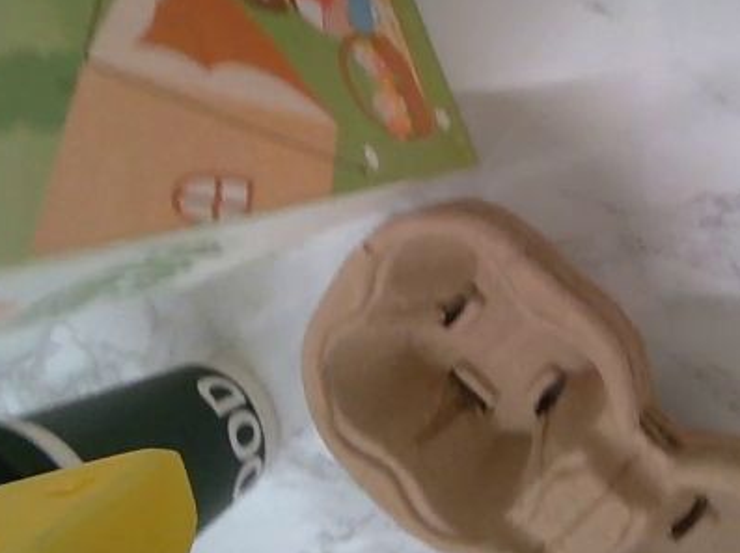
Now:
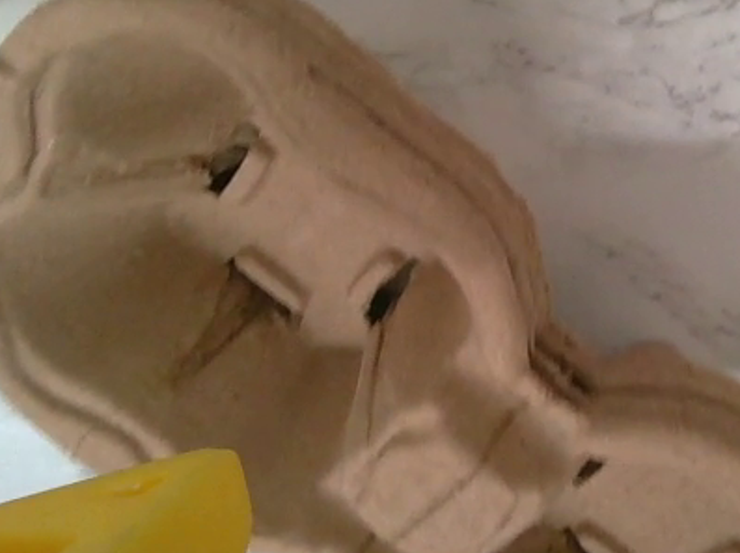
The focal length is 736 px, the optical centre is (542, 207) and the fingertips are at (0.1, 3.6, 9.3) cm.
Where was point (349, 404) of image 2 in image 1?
[524, 464]
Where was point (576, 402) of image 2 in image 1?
[668, 451]
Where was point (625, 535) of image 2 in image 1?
out of view
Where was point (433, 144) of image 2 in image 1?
[588, 294]
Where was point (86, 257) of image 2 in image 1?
[372, 361]
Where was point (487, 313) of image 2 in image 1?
[615, 393]
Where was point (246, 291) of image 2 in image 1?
[460, 391]
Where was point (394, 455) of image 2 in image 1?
[556, 484]
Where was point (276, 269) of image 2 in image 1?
[480, 376]
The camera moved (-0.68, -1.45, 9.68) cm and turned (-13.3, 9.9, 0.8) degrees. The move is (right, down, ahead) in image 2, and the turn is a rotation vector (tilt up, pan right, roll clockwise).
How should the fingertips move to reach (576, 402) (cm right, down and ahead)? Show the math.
Same point in image 1: (668, 451)
Lens distortion: small
Without the rotation = (668, 451) rotated by (13.3, -9.9, -0.8) degrees = (538, 269)
Shift in y = 269 - 402 = -133 px
Pixels from centre = 269 - 207 = 62 px
Depth = (focal length × move down - pixels from centre × move ahead) / shift = (736 × (-1.45) - 62 × 9.68) / (-133) = (-1067.2 - 600.16) / (-133) = -1667.36 / (-133) = 12.5 cm
Right of the camera = (x - centre x) × depth / focal length = (576 - 542) × 12.5 / 736 = 0.6 cm
Down from the camera = (y - centre y) × depth / focal length = (402 - 207) × 12.5 / 736 = 3.3 cm
Offset = (right, down, depth) - fingertips = (0.6, 3.3, 12.5) - (0.1, 3.6, 9.3) = (0.5, -0.3, 3.2) cm
Between the fingers? no
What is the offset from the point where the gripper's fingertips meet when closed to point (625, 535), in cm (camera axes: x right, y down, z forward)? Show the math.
Same point in image 1: out of view, so can't triangulate
Estimated depth ≈ 18.3 cm
Right of the camera = (x - centre x) × depth / focal length = (625 - 542) × 18.3 / 736 = 2.1 cm
Down from the camera = (y - centre y) × depth / focal length = (535 - 207) × 18.3 / 736 = 8.2 cm
Offset = (right, down, depth) - fingertips = (2.1, 8.2, 18.3) - (0.1, 3.6, 9.3) = (2.0, 4.6, 9.0) cm
Between the fingers? no
